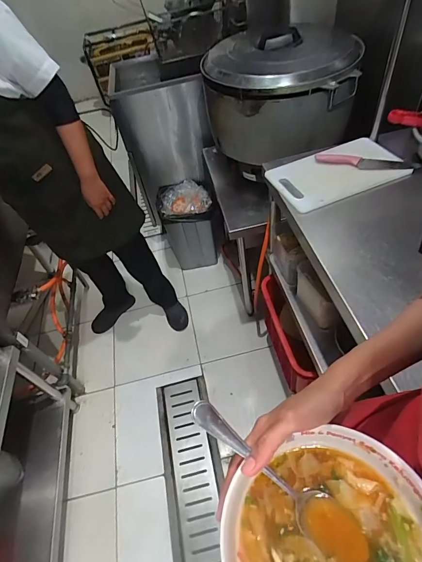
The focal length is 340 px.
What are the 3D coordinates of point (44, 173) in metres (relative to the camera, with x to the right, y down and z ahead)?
(-0.485, -0.315, 0.983)

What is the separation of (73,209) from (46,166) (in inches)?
8.77

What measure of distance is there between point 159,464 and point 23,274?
1.470m

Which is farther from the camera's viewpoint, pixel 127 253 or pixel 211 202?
pixel 211 202

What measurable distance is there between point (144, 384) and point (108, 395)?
0.169 metres

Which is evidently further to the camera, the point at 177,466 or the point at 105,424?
the point at 105,424

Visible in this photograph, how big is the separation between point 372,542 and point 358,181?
80.4 centimetres

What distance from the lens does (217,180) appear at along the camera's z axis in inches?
58.93

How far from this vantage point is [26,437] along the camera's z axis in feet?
4.217

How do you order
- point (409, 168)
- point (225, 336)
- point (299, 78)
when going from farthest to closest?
point (225, 336) > point (299, 78) > point (409, 168)

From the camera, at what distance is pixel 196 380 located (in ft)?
4.932

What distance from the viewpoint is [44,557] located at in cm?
110.5

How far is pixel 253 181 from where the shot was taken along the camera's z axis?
4.311ft

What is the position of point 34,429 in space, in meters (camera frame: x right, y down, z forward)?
(-0.688, 0.580, 1.315)

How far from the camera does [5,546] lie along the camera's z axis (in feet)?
3.495

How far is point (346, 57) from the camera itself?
1.066 meters

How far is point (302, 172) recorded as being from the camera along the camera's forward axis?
3.087 ft

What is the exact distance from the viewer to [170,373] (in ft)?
5.019

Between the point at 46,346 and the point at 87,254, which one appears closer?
the point at 87,254

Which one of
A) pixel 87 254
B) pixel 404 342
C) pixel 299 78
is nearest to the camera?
pixel 404 342

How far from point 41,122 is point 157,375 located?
1.091 metres

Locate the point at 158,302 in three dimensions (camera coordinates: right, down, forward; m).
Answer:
(-0.269, 0.109, 1.740)

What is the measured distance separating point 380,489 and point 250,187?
3.818 feet
